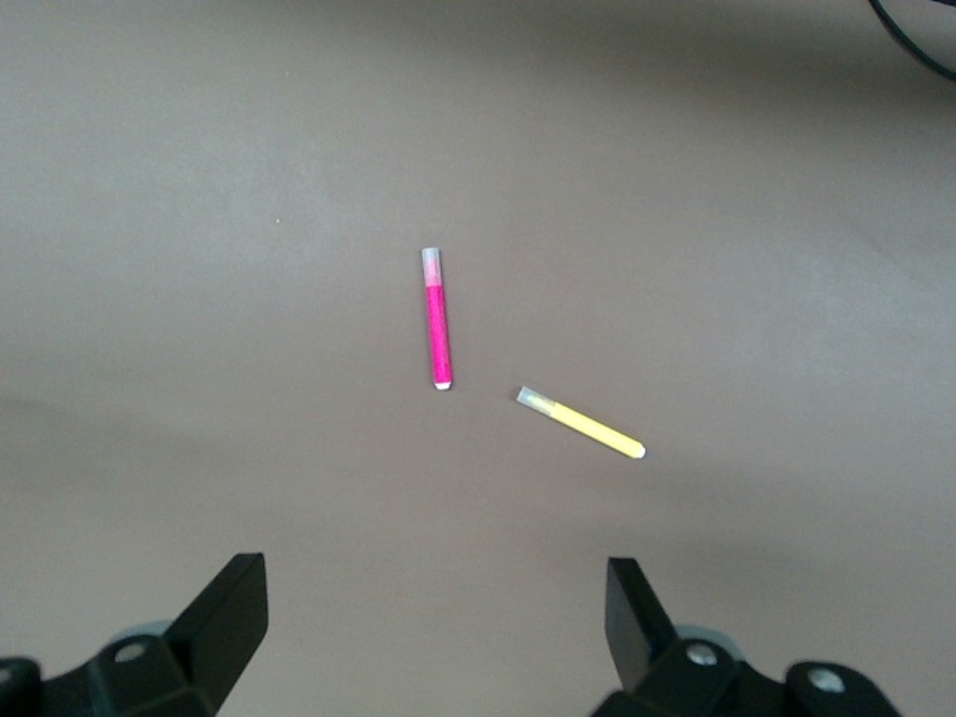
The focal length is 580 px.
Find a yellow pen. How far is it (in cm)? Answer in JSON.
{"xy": [580, 424], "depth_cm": 55.2}
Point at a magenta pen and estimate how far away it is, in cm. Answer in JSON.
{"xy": [436, 318], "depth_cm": 54.4}
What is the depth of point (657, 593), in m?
0.571
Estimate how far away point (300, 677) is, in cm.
58.7
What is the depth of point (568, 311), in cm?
55.0
